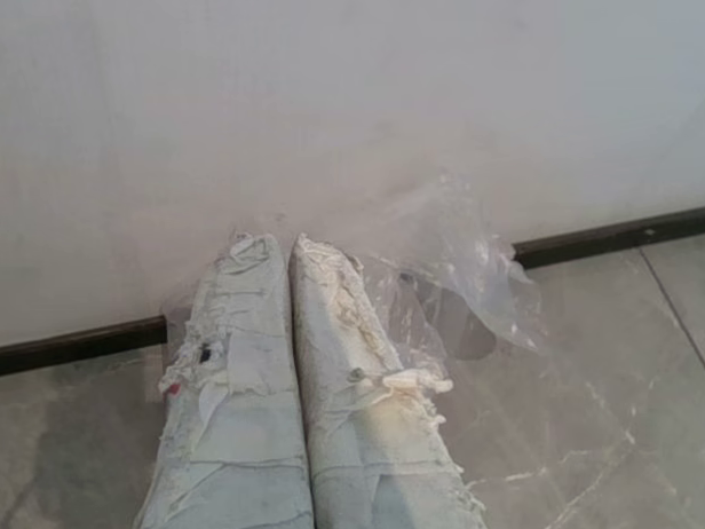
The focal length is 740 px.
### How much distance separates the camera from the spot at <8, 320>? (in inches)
26.7 inches

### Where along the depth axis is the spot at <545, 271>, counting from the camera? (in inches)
35.6 inches

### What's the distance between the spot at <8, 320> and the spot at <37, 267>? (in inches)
3.7 inches

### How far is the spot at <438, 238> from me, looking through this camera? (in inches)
24.6 inches

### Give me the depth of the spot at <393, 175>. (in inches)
26.6 inches

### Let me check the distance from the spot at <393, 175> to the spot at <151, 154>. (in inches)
8.8 inches

